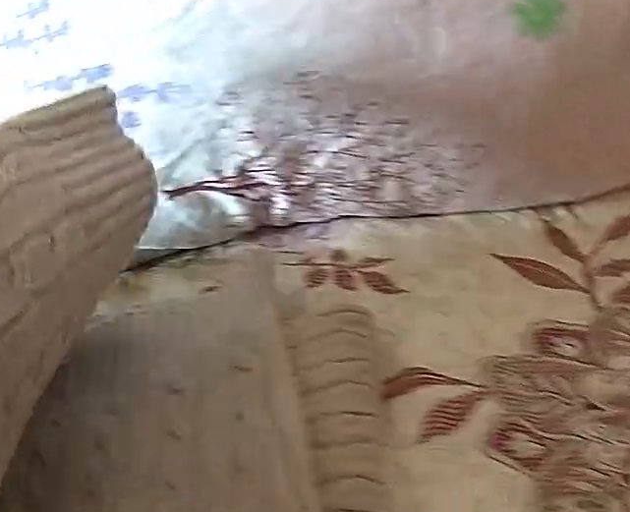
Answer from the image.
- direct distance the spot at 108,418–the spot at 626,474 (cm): 18
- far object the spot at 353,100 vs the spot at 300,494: spot at 353,100
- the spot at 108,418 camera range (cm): 21
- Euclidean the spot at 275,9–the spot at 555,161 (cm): 14
